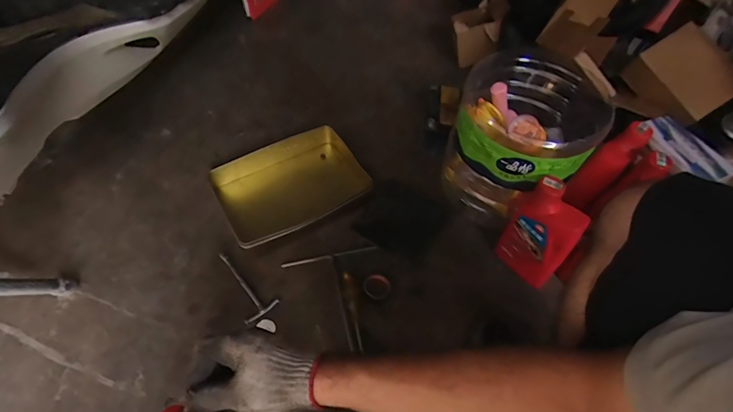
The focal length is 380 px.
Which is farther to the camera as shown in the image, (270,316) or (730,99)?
(730,99)

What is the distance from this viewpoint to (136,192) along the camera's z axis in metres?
0.868

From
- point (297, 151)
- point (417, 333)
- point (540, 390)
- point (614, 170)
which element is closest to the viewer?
point (540, 390)

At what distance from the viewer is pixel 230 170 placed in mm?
872

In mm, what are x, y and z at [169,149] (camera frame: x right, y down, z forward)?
(-488, -141, 954)

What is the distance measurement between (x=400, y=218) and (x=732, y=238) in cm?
51.9

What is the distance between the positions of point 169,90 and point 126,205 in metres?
0.514

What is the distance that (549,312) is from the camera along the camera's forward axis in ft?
2.417

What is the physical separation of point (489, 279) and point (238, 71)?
944 millimetres

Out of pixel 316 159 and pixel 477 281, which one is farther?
pixel 316 159

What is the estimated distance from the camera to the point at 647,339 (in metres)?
0.281

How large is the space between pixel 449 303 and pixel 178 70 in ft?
3.635

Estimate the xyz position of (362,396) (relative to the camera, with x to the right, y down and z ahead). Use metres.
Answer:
(-0.004, 0.176, 0.354)

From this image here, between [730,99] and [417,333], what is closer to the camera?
[417,333]

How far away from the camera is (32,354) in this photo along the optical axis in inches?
26.12

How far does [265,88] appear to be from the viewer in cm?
116.9

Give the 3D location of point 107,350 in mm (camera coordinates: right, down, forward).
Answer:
(-450, 252, 669)

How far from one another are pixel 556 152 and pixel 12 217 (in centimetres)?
107.7

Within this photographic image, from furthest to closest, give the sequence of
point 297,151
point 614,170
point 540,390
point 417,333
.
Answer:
1. point 297,151
2. point 614,170
3. point 417,333
4. point 540,390

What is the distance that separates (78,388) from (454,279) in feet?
2.215

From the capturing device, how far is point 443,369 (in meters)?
0.344

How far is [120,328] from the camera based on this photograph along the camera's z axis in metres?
0.690

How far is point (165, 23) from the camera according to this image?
0.725m
